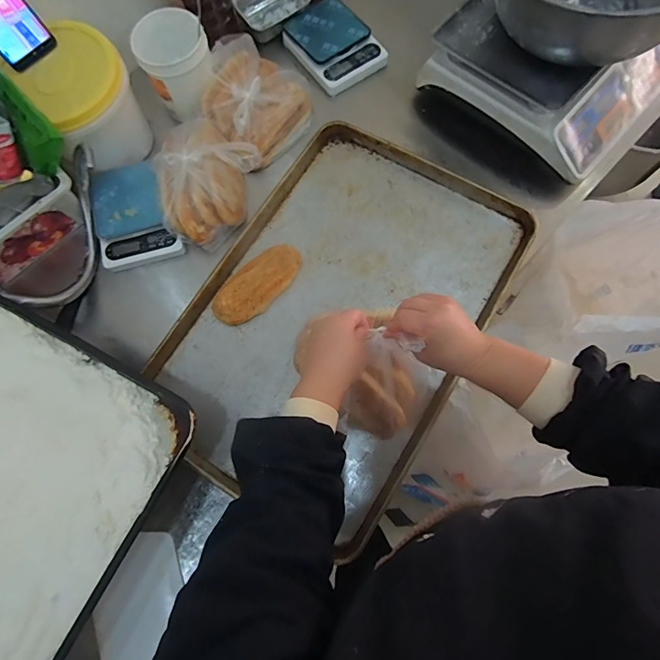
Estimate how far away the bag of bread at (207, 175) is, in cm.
65.6
